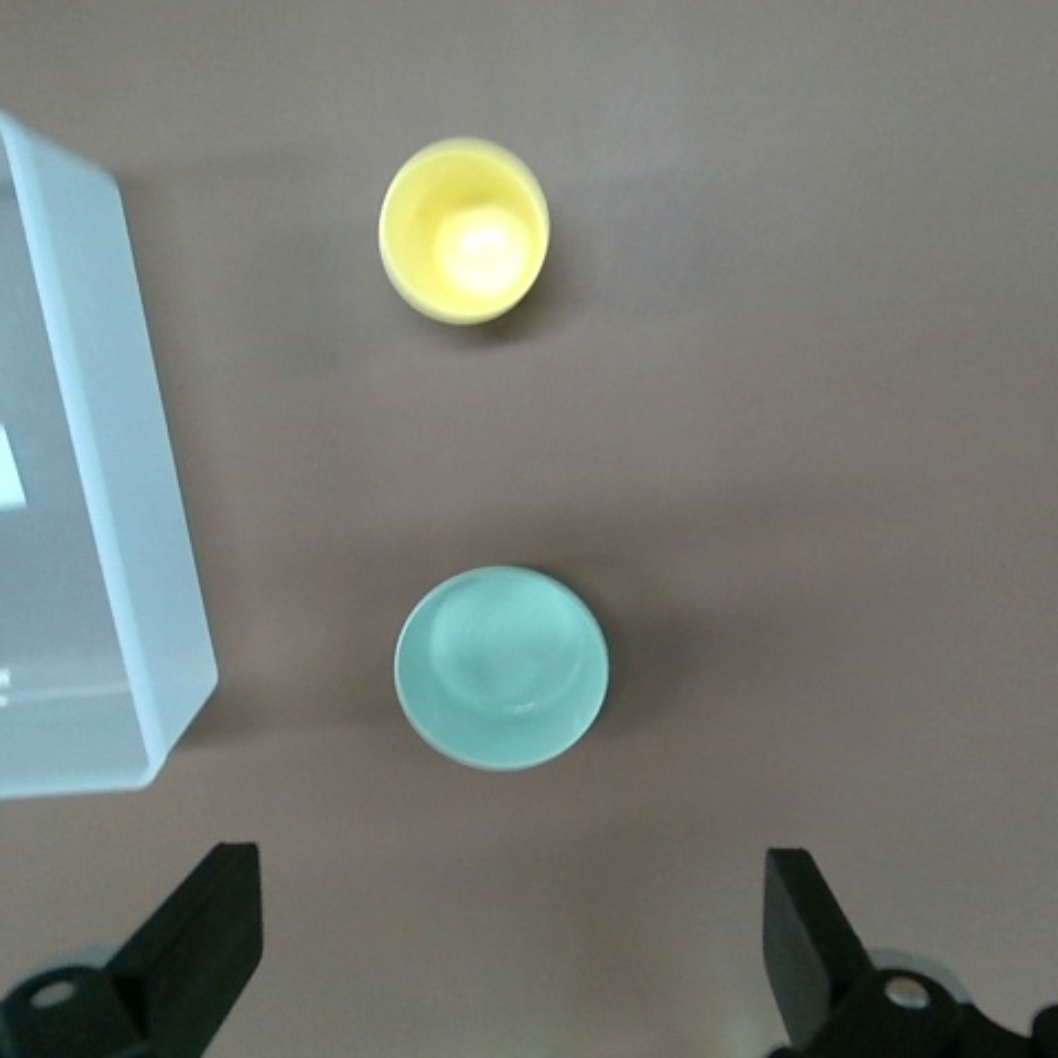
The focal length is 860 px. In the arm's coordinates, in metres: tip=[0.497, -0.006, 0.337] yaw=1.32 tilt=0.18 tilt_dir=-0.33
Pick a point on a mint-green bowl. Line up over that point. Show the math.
Mint-green bowl: at (503, 651)
Going straight down, the gripper lands at: (561, 482)
Error right in the image ≈ -0.038 m
Error up in the image ≈ -0.102 m
Image right, in the arm's axes = (cos(yaw), sin(yaw)) = (cos(1.32), sin(1.32)) = (0.248, 0.969)
Image up, in the arm's axes = (-sin(yaw), cos(yaw)) = (-0.969, 0.248)
Move = error right * image right + error up * image up = -0.038 * (0.248, 0.969) + (-0.102) * (-0.969, 0.248) = (0.089, -0.062) m
Target = tip + move = (0.497, -0.006) + (0.089, -0.062) = (0.586, -0.068) m
Distance to move = sqrt(0.089^2 + (-0.062)^2) = 0.108 m
Lined up before moving (within 0.02 m)? 0.108 >= 0.02, so no
